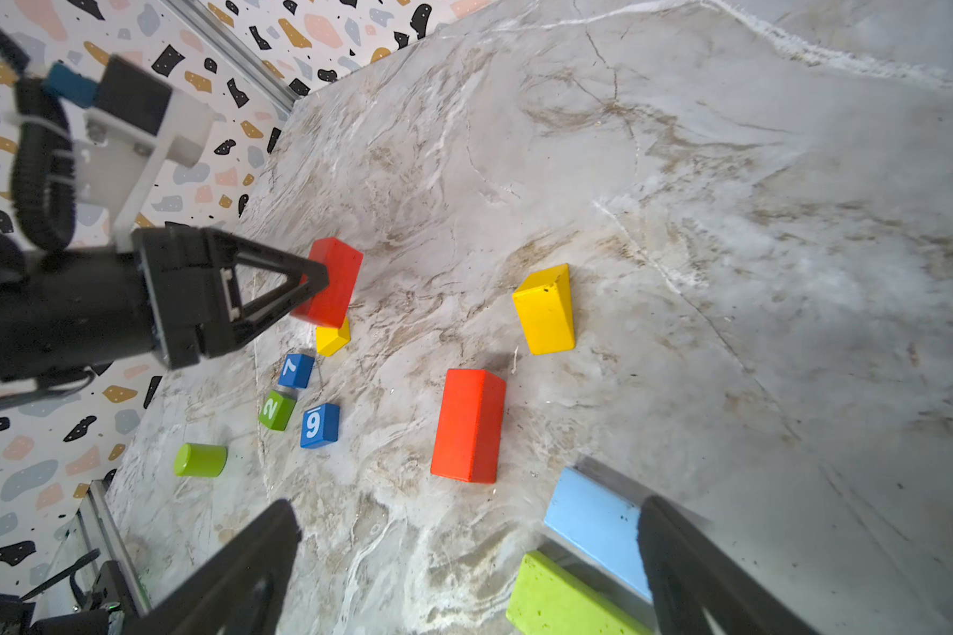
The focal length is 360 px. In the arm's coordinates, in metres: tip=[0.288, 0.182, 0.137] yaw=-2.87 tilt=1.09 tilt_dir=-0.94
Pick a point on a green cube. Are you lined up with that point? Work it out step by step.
Green cube: pixel (556, 604)
Going straight down, the gripper lands at: (589, 520)
Error right in the image ≈ -0.021 m
Error up in the image ≈ -0.032 m
Image right, in the arm's axes = (cos(yaw), sin(yaw)) = (cos(-2.87), sin(-2.87)) = (-0.963, -0.268)
Image up, in the arm's axes = (-sin(yaw), cos(yaw)) = (0.268, -0.963)
Move = error right × image right + error up × image up = -0.021 × (-0.963, -0.268) + (-0.032) × (0.268, -0.963) = (0.012, 0.036) m
New position = tip + move = (0.288, 0.182) + (0.012, 0.036) = (0.300, 0.218) m
Distance to move = √(0.012² + 0.036²) = 0.038 m
Lined up (within 0.02 m)? 0.038 ≥ 0.02, so no
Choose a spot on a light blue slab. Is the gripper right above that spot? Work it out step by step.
Light blue slab: pixel (591, 516)
Going straight down, the gripper lands at: (589, 520)
Error right in the image ≈ 0.001 m
Error up in the image ≈ 0.002 m
Image right, in the arm's axes = (cos(yaw), sin(yaw)) = (cos(-2.87), sin(-2.87)) = (-0.963, -0.268)
Image up, in the arm's axes = (-sin(yaw), cos(yaw)) = (0.268, -0.963)
Move = error right × image right + error up × image up = 0.001 × (-0.963, -0.268) + 0.002 × (0.268, -0.963) = (0.000, -0.002) m
New position = tip + move = (0.288, 0.182) + (0.000, -0.002) = (0.288, 0.180) m
Distance to move = √(0.000² + (-0.002)²) = 0.002 m
Lined up (within 0.02 m)? 0.002 < 0.02, so yes
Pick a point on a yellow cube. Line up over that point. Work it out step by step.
Yellow cube: pixel (541, 297)
Going straight down, the gripper lands at: (589, 520)
Error right in the image ≈ -0.004 m
Error up in the image ≈ 0.112 m
Image right, in the arm's axes = (cos(yaw), sin(yaw)) = (cos(-2.87), sin(-2.87)) = (-0.963, -0.268)
Image up, in the arm's axes = (-sin(yaw), cos(yaw)) = (0.268, -0.963)
Move = error right × image right + error up × image up = -0.004 × (-0.963, -0.268) + 0.112 × (0.268, -0.963) = (0.034, -0.107) m
New position = tip + move = (0.288, 0.182) + (0.034, -0.107) = (0.322, 0.075) m
Distance to move = √(0.034² + (-0.107)²) = 0.112 m
Lined up to begin with (within 0.02 m)? 0.112 ≥ 0.02, so no
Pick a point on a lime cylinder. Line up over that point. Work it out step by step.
Lime cylinder: pixel (199, 457)
Going straight down, the gripper lands at: (589, 520)
Error right in the image ≈ -0.389 m
Error up in the image ≈ 0.058 m
Image right, in the arm's axes = (cos(yaw), sin(yaw)) = (cos(-2.87), sin(-2.87)) = (-0.963, -0.268)
Image up, in the arm's axes = (-sin(yaw), cos(yaw)) = (0.268, -0.963)
Move = error right × image right + error up × image up = -0.389 × (-0.963, -0.268) + 0.058 × (0.268, -0.963) = (0.390, 0.048) m
New position = tip + move = (0.288, 0.182) + (0.390, 0.048) = (0.678, 0.230) m
Distance to move = √(0.390² + 0.048²) = 0.393 m
Lined up to begin with (within 0.02 m)? 0.393 ≥ 0.02, so no
